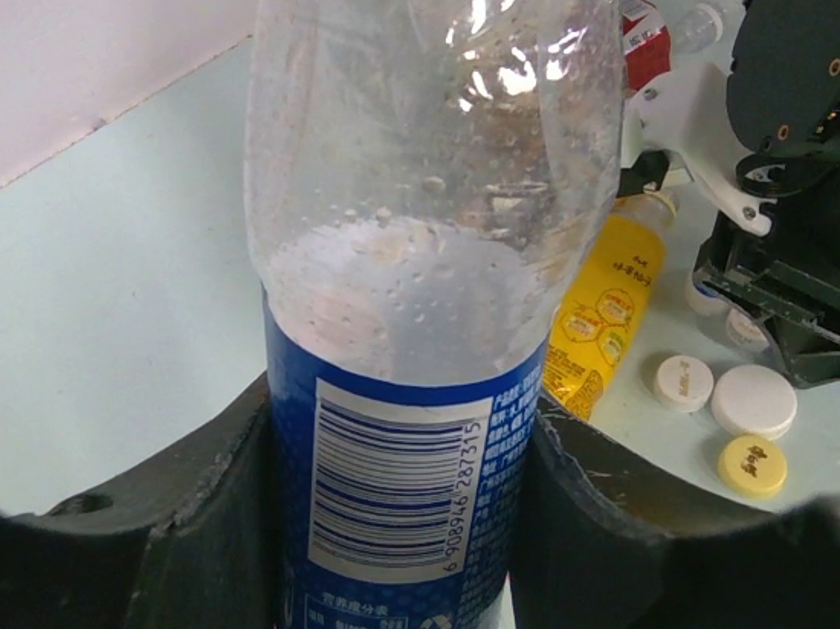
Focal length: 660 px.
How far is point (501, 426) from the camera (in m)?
0.085
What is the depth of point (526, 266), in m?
0.076
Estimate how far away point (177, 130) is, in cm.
59.7
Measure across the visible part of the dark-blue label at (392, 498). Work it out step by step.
Physical size ~ 3.4 cm
Endpoints: (281, 486), (513, 513)
Size in pixels = sqrt((513 - 281)**2 + (513 - 486)**2) = 234 px
